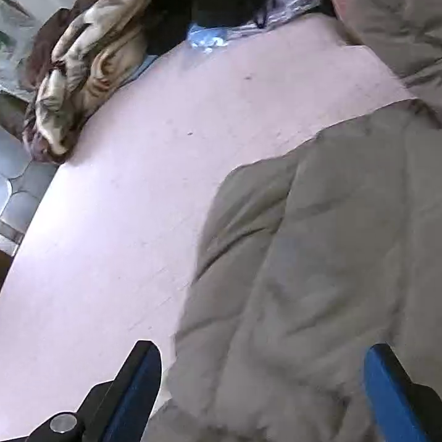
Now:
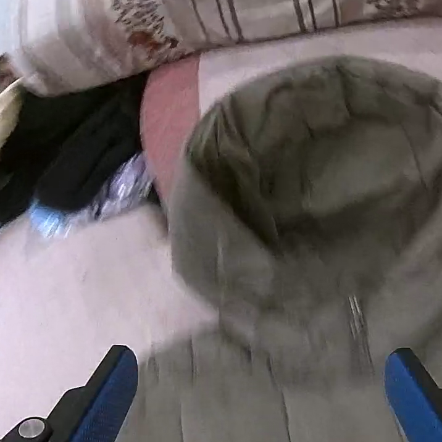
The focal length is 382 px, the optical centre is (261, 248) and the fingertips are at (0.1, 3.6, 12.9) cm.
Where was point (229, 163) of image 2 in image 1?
out of view
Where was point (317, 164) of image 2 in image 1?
out of view
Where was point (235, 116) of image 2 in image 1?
out of view
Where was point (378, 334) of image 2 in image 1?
out of view
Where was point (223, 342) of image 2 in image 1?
[412, 117]
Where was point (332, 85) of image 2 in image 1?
out of view
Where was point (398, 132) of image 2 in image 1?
out of view
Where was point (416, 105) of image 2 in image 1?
out of view
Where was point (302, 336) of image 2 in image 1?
out of view
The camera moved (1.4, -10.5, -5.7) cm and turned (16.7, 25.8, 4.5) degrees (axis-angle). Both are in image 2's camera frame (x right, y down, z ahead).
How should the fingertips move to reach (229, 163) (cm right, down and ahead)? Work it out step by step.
Match in image 1: out of view, so can't triangulate
Depth ≈ 28.7 cm
Right of the camera = (x − centre x) × depth / focal length = (229 − 261) × 28.7 / 382 = -2.4 cm
Down from the camera = (y − centre y) × depth / focal length = (163 − 248) × 28.7 / 382 = -6.4 cm
From the fingertips = (right, down, depth) − fingertips = (-2.4, -6.4, 28.7) − (0.1, 3.6, 12.9) = (-2.5, -10.0, 15.8) cm
Is that point where the fingertips would close? no
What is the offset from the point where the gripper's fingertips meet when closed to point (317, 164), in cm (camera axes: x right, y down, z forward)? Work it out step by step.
Match in image 1: out of view, so can't triangulate
Depth ≈ 33.3 cm
Right of the camera ≈ 5.1 cm
Down from the camera ≈ -7.5 cm
From the fingertips = (right, down, depth) − fingertips = (5.1, -7.5, 33.3) − (0.1, 3.6, 12.9) = (5.0, -11.1, 20.4) cm
Is that point where the fingertips would close? no
